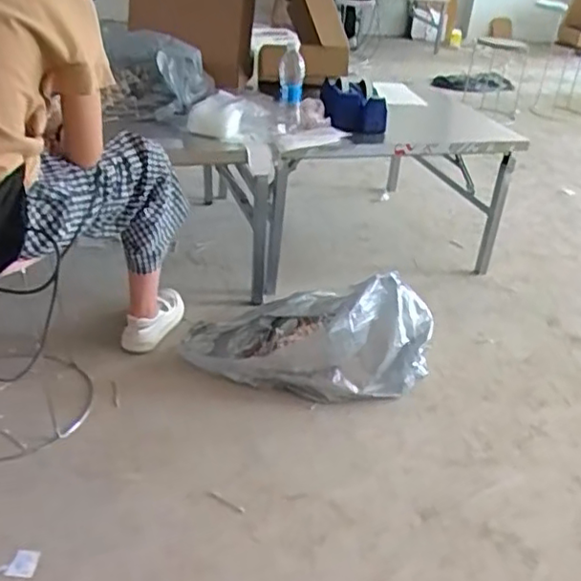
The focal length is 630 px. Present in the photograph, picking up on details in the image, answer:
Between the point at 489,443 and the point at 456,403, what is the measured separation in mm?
130

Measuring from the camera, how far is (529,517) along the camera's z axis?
4.004ft

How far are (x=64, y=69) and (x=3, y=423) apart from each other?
0.759 metres

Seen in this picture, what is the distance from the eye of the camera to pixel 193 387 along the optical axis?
144.6 cm

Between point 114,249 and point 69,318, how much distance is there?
444 millimetres

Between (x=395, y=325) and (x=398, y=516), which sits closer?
(x=398, y=516)

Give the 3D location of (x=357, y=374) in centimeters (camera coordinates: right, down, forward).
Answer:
(15.7, 19.5, 145.9)

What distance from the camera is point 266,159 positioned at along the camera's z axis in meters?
1.525

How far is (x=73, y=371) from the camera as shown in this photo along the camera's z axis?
148.4 cm

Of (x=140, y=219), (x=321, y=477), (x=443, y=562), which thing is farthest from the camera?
(x=140, y=219)

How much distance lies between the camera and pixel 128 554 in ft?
3.656

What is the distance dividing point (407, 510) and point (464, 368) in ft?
1.619

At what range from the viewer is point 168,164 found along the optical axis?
1397mm

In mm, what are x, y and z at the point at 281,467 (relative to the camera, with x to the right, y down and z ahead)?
(-18, 363, 1279)

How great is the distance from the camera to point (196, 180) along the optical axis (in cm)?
221.4

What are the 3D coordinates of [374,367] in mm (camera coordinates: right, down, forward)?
(196, 181, 1466)

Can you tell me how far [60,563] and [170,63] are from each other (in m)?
1.124

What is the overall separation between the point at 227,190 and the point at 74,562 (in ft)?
4.921

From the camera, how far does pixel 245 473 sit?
1268 mm

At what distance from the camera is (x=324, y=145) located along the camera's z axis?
5.265 feet

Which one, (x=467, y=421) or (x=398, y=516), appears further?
(x=467, y=421)

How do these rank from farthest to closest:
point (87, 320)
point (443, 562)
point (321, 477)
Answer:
1. point (87, 320)
2. point (321, 477)
3. point (443, 562)

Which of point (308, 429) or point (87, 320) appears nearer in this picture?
point (308, 429)
